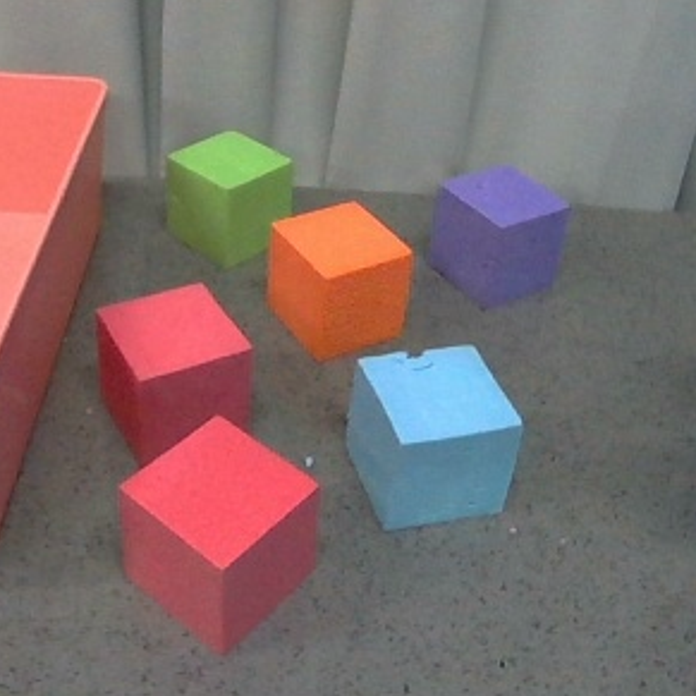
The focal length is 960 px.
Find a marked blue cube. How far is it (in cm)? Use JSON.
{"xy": [434, 429], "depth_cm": 42.1}
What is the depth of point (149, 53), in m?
0.683
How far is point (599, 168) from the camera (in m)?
0.694
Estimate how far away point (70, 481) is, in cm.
46.2
